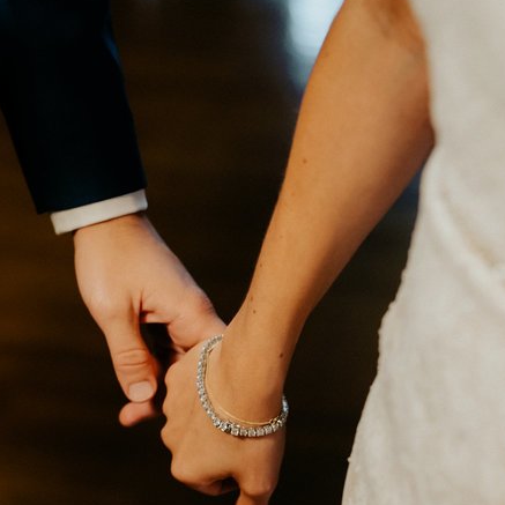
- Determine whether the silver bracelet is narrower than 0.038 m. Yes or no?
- No.
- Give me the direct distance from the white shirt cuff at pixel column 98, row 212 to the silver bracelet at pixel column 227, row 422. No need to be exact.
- 0.21 m.
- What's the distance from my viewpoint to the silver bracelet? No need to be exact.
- 0.97 m.
